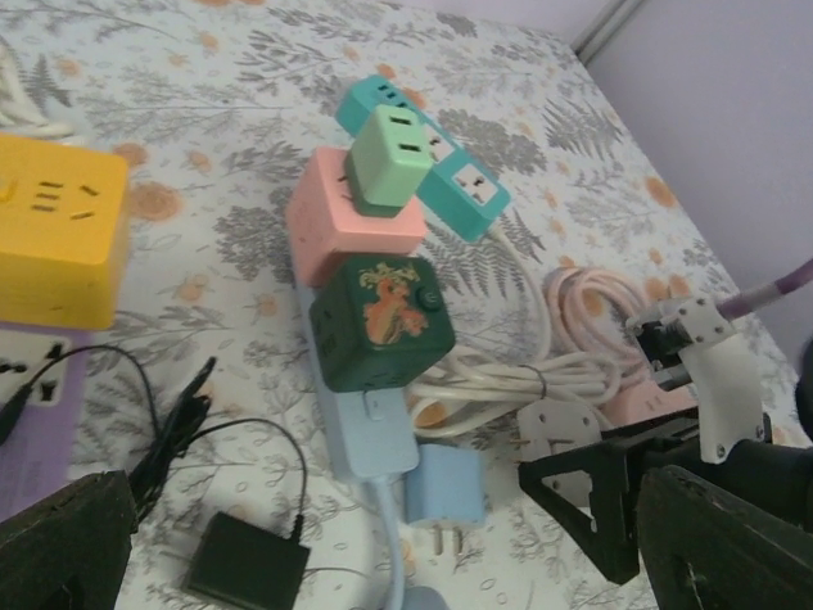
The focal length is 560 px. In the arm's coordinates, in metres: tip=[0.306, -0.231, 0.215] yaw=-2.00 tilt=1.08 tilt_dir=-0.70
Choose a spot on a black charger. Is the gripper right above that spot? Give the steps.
Black charger: at (247, 570)
Going straight down, the gripper lands at: (187, 597)
Offset right in the image: about 0.023 m
Offset up in the image: about 0.012 m
Image right, in the arm's axes = (cos(yaw), sin(yaw)) = (cos(-2.00), sin(-2.00)) = (-0.416, -0.909)
Image up, in the arm's axes = (-sin(yaw), cos(yaw)) = (0.909, -0.416)
Move = offset right * image right + offset up * image up = 0.023 * (-0.416, -0.909) + 0.012 * (0.909, -0.416) = (0.001, -0.026) m
New position = tip + move = (0.306, -0.231) + (0.001, -0.026) = (0.307, -0.257) m
Distance to move = sqrt(0.001^2 + (-0.026)^2) = 0.026 m
Lined up (within 0.02 m)? 0.026 >= 0.02, so no
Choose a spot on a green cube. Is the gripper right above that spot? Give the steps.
Green cube: at (379, 317)
Going straight down, the gripper lands at: (187, 597)
Offset right in the image: about 0.060 m
Offset up in the image: about 0.120 m
Image right, in the arm's axes = (cos(yaw), sin(yaw)) = (cos(-2.00), sin(-2.00)) = (-0.416, -0.909)
Image up, in the arm's axes = (-sin(yaw), cos(yaw)) = (0.909, -0.416)
Move = offset right * image right + offset up * image up = 0.060 * (-0.416, -0.909) + 0.120 * (0.909, -0.416) = (0.084, -0.104) m
New position = tip + move = (0.306, -0.231) + (0.084, -0.104) = (0.390, -0.335) m
Distance to move = sqrt(0.084^2 + (-0.104)^2) = 0.134 m
Lined up (within 0.02 m)? 0.134 >= 0.02, so no
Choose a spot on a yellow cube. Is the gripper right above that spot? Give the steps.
Yellow cube: at (35, 217)
Going straight down, the gripper lands at: (187, 597)
Offset right in the image: about -0.094 m
Offset up in the image: about 0.123 m
Image right, in the arm's axes = (cos(yaw), sin(yaw)) = (cos(-2.00), sin(-2.00)) = (-0.416, -0.909)
Image up, in the arm's axes = (-sin(yaw), cos(yaw)) = (0.909, -0.416)
Move = offset right * image right + offset up * image up = -0.094 * (-0.416, -0.909) + 0.123 * (0.909, -0.416) = (0.151, 0.034) m
New position = tip + move = (0.306, -0.231) + (0.151, 0.034) = (0.457, -0.197) m
Distance to move = sqrt(0.151^2 + 0.034^2) = 0.155 m
Lined up (within 0.02 m)? 0.155 >= 0.02, so no
